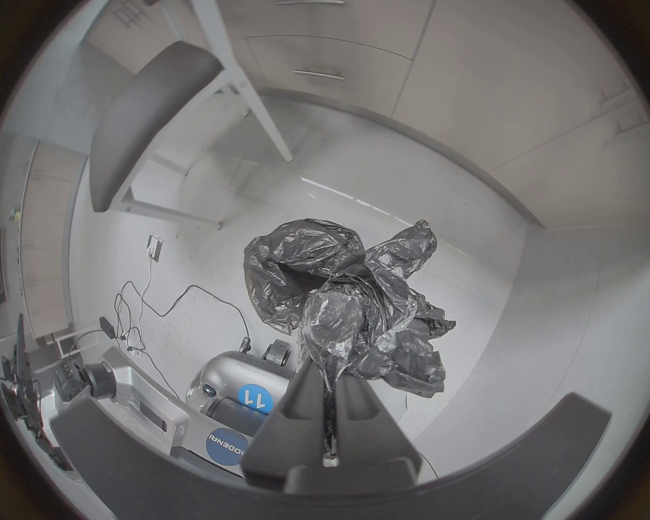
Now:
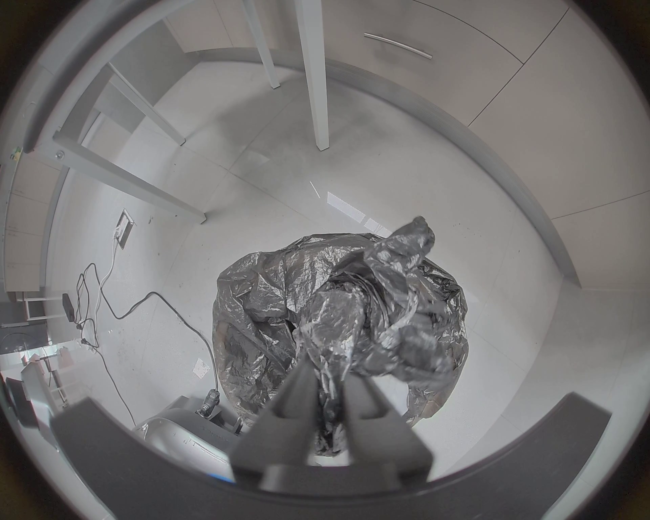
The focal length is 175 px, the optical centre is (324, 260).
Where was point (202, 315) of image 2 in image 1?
[232, 291]
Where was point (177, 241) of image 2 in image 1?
[203, 245]
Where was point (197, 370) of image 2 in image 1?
[232, 332]
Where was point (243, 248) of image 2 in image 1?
[251, 239]
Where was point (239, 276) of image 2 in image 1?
[252, 247]
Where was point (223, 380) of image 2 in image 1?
[252, 297]
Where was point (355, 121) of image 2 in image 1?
[309, 131]
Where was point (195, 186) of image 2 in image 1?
[207, 204]
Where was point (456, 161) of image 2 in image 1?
[394, 142]
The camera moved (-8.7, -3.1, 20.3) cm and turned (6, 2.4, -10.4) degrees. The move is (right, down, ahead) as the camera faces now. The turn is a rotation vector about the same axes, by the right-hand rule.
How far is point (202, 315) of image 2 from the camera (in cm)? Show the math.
Same point in image 1: (232, 291)
Lens distortion: too large to triangulate
Depth ≈ 39.1 cm
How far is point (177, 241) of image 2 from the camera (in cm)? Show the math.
Same point in image 1: (203, 245)
Lens distortion: too large to triangulate
Depth ≈ 40.4 cm
